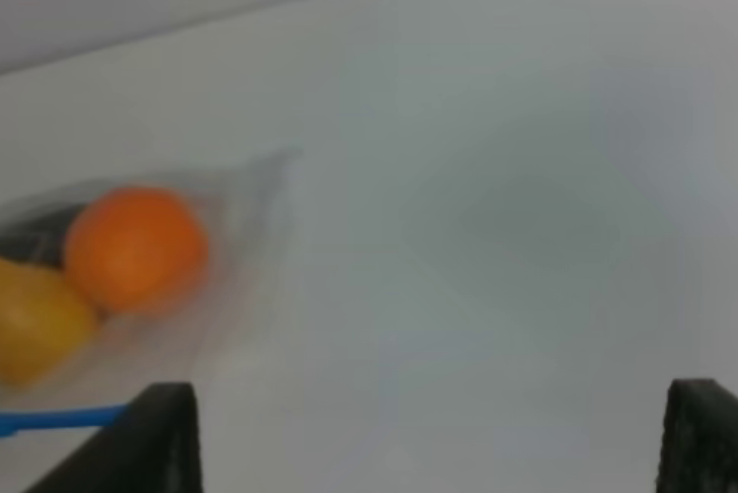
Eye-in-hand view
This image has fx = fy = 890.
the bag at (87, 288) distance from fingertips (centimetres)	40.7
